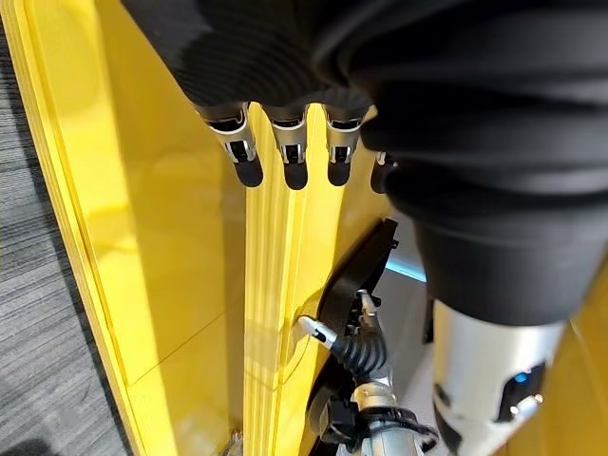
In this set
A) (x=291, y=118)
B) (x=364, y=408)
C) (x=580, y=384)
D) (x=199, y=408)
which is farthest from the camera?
(x=199, y=408)

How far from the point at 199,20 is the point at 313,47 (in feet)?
0.083

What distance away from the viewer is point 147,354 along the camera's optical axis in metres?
0.579

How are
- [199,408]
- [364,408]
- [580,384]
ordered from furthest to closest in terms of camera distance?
1. [199,408]
2. [580,384]
3. [364,408]

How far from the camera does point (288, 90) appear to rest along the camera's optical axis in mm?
81

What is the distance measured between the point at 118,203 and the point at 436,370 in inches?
19.31

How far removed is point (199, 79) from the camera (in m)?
0.080

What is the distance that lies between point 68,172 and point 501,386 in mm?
478

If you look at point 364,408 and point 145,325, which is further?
point 145,325

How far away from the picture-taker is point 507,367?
0.065 metres

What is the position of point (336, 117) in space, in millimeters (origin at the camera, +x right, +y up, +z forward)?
(11, 53, 125)

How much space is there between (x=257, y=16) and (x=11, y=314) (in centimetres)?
70.4

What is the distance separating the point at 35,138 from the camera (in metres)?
0.360

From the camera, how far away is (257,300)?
263 mm

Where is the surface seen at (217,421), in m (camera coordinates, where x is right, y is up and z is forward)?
(-0.282, -0.532, 0.901)

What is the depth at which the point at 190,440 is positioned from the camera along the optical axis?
2.641ft

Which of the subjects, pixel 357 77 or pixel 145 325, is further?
pixel 145 325

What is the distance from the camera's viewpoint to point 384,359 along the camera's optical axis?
0.306 meters

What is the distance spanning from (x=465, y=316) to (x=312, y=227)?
19.0cm

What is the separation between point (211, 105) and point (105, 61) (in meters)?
0.405

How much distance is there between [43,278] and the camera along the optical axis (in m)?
0.544

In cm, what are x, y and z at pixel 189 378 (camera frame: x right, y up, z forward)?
(-29.2, -32.3, 72.3)

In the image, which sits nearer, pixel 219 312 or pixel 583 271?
pixel 583 271
